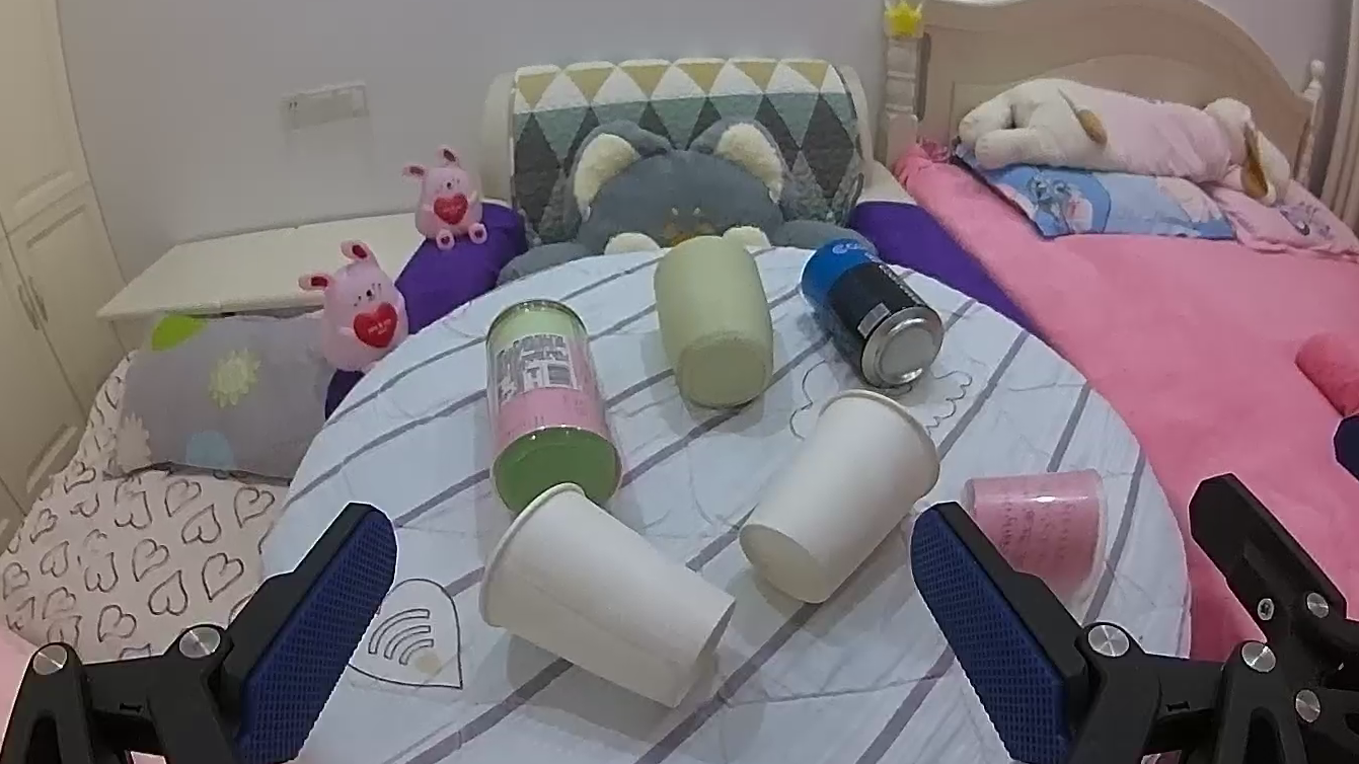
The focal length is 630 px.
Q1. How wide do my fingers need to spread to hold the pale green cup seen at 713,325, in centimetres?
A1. 7.0 cm

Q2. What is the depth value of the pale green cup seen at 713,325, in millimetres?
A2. 372 mm

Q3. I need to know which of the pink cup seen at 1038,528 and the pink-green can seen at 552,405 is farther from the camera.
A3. the pink-green can

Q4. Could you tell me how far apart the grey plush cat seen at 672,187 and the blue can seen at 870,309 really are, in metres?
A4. 0.652 m

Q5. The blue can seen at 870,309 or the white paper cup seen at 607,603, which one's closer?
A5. the white paper cup

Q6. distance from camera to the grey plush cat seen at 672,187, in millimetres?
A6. 993 mm

